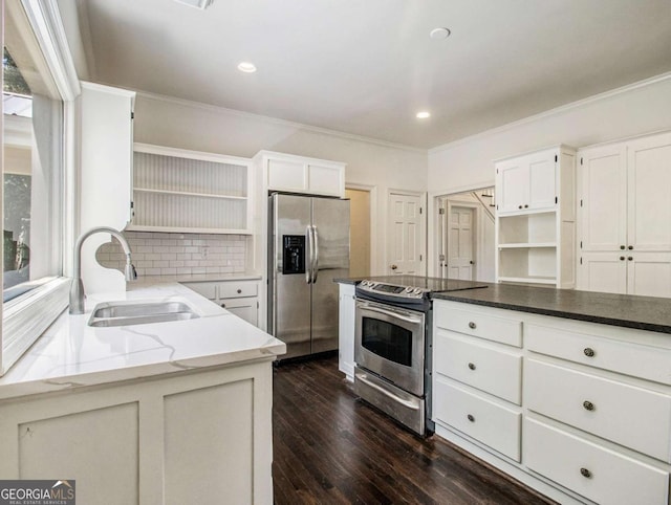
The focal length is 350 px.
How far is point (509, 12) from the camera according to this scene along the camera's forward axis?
230 centimetres

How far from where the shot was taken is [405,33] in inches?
99.5

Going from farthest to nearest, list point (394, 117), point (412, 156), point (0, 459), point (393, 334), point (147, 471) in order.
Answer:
point (412, 156), point (394, 117), point (393, 334), point (147, 471), point (0, 459)

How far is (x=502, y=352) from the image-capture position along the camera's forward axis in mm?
1917

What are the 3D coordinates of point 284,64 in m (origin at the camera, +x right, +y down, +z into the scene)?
(-0.43, -1.61, 2.99)

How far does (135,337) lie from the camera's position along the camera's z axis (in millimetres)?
1155

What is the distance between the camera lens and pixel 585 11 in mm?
2279

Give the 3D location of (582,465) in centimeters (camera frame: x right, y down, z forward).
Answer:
(112, 97, 158)

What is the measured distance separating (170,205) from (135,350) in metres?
3.05

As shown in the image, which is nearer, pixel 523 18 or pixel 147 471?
pixel 147 471

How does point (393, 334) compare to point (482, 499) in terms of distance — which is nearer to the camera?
point (482, 499)

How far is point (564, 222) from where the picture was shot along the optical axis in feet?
11.4

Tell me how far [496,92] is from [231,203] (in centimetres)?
304

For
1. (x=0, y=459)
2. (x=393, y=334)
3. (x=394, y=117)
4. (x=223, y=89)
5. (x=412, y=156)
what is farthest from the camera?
(x=412, y=156)

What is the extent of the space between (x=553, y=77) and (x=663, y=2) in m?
0.96

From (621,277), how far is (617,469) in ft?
7.56

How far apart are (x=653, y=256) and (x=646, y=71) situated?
1.62 meters

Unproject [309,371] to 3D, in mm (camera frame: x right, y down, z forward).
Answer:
(-260, 1204, 3537)

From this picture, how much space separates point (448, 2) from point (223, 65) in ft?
6.06

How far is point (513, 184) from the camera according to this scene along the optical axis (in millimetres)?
3857

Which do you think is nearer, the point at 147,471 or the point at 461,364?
the point at 147,471

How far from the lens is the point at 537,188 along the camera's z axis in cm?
363

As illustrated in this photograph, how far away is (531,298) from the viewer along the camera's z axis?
6.85ft
